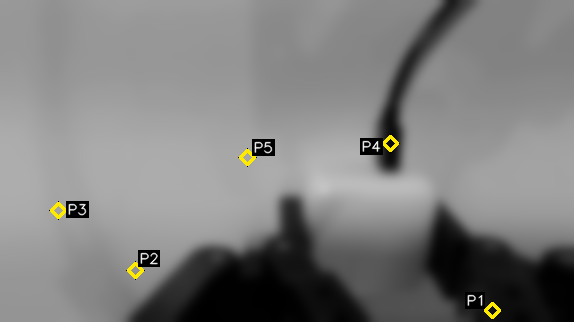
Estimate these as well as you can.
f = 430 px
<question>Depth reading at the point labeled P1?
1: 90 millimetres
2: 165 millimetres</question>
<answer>1</answer>
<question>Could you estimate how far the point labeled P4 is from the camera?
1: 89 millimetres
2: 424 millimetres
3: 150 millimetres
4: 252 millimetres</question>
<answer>3</answer>
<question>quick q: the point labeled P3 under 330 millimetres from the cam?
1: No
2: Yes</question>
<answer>2</answer>
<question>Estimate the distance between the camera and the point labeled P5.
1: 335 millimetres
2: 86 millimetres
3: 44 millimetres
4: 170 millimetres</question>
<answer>4</answer>
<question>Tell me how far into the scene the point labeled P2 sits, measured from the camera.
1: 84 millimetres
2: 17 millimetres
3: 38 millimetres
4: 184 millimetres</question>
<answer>4</answer>
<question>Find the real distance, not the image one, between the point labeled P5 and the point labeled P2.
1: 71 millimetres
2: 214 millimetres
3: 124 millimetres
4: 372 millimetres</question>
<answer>1</answer>
